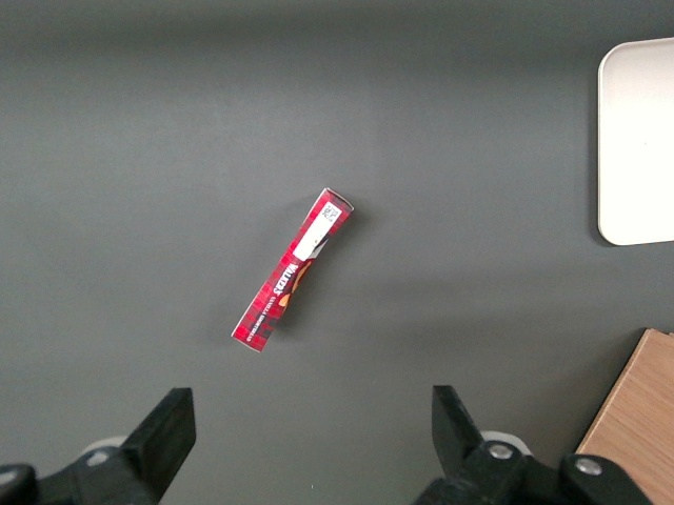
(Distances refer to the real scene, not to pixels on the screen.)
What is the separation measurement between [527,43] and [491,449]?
1.855ft

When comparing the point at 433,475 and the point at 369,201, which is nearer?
the point at 369,201

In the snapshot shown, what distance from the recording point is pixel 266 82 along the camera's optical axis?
0.526 m

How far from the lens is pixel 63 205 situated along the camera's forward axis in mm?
552

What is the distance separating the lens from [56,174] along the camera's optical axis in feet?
1.787

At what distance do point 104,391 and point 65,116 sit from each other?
0.389 m

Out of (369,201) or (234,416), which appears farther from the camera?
(234,416)

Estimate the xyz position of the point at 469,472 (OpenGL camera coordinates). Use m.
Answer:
(0.028, -0.047, -0.089)

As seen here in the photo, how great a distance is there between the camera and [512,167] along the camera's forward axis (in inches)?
21.40

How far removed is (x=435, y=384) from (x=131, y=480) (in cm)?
58.1

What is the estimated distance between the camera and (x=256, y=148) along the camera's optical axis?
53.9 centimetres

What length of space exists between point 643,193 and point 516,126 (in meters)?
0.200

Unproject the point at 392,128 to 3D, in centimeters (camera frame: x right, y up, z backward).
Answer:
(6.9, 17.0, -53.5)

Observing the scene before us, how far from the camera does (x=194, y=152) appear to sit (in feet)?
1.771

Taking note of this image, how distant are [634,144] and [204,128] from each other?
0.571 meters

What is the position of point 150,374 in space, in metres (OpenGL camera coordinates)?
(-0.276, -0.169, -0.592)

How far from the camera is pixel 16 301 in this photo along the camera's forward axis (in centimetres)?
57.2

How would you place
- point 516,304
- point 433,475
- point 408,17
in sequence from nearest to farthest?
point 408,17
point 516,304
point 433,475

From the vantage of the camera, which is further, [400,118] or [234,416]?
[234,416]

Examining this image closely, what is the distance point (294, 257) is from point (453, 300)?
0.775 ft

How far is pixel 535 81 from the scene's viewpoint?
1.725ft

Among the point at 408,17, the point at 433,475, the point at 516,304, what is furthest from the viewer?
the point at 433,475

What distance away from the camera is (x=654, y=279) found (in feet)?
1.881
